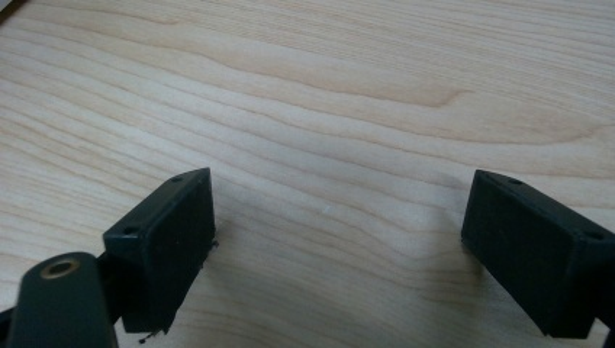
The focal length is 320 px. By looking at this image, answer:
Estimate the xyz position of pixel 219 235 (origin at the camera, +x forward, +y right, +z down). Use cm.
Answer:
(11.3, -3.1, 2.2)

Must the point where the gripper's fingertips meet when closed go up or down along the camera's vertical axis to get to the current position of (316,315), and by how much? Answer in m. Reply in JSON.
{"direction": "down", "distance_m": 0.040}

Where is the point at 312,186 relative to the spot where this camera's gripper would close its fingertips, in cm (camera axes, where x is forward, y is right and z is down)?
(0.6, -0.7, -0.2)

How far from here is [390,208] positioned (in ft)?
0.38

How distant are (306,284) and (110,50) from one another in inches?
5.48

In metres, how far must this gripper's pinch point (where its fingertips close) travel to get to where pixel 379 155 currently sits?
0.03

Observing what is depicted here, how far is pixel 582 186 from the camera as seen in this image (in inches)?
4.47

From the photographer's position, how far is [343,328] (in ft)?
0.33

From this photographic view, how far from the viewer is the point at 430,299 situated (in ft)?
0.34

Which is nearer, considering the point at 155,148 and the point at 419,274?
the point at 419,274

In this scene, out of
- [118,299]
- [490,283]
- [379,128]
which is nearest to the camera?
[118,299]

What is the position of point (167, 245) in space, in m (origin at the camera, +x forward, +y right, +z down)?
(0.067, -0.030, 0.015)

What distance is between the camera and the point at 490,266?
0.267 feet

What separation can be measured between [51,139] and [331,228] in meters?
0.12

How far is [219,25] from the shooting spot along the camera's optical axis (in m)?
0.15

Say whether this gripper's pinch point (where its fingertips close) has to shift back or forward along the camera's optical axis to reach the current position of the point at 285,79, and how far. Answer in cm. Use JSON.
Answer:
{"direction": "forward", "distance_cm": 2.4}

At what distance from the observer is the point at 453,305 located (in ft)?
0.34

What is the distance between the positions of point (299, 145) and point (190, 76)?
60 millimetres

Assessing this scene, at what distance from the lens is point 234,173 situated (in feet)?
0.40

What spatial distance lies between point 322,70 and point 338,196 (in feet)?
0.19

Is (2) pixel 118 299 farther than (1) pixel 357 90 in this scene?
No

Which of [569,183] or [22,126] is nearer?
[569,183]

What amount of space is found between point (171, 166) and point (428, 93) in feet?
0.36

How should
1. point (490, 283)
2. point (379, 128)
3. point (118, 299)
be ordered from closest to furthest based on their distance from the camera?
point (118, 299), point (490, 283), point (379, 128)

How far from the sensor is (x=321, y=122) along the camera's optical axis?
0.420ft

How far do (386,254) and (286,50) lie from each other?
0.10 metres

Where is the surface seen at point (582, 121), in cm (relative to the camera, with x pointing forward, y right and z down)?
(12.3, 10.8, -2.1)
